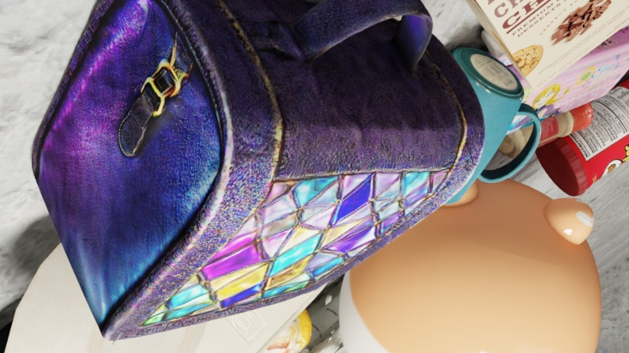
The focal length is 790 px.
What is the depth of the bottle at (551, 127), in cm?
81.2
